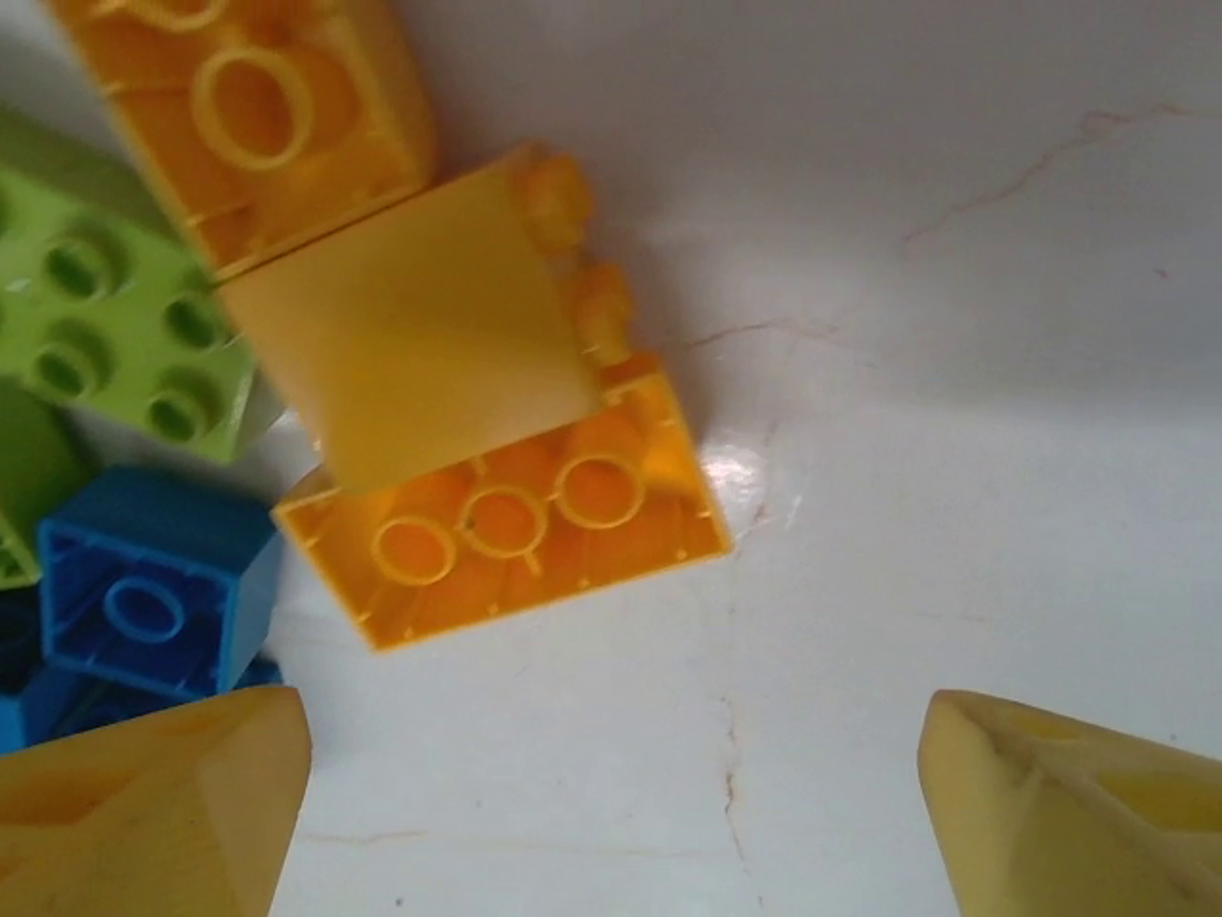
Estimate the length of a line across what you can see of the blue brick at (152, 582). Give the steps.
Actual size ≈ 3.7 cm
Edge pixels: (124, 683), (181, 482)
Size in pixels = sqrt((181 - 124)^2 + (683 - 482)^2) = 209 px
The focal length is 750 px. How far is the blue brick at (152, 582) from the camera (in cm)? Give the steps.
Distance from the camera = focal length * actual size / size in pixels = 750 * 3.7 / 209 = 13.3 cm
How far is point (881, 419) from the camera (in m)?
0.126
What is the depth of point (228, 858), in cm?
7.7
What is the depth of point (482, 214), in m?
0.084
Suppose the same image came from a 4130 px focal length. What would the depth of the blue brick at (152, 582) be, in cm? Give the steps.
Distance from the camera = focal length * actual size / size in pixels = 4130 * 3.7 / 209 = 73.1 cm
